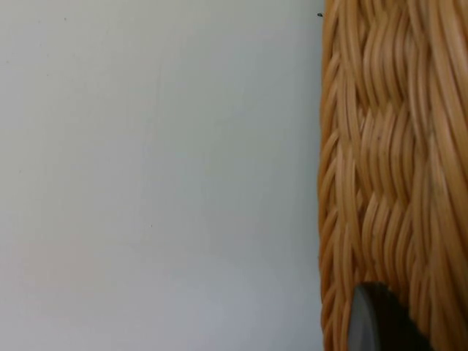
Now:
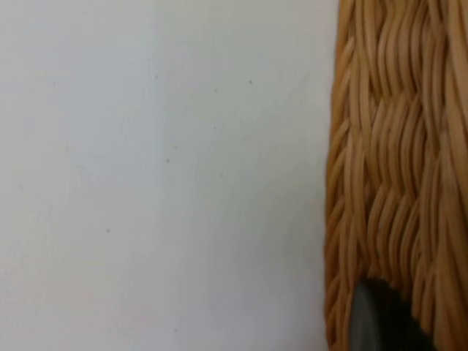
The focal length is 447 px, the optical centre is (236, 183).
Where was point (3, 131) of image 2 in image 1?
out of view
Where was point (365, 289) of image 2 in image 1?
on the gripper
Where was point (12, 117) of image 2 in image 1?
out of view
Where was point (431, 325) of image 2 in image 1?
on the gripper
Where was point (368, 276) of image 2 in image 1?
moved
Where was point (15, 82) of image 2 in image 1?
out of view
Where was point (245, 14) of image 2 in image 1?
out of view
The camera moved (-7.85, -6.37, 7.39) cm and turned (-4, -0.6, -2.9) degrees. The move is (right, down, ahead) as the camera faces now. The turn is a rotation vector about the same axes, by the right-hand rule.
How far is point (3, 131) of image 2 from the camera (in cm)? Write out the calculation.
Match in image 1: out of view, so can't triangulate
Depth by eye ≈ 10.7 cm
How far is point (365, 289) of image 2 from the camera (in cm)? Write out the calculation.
Match in image 1: it moves with the camera, so can't triangulate
Depth by eye ≈ 11.0 cm
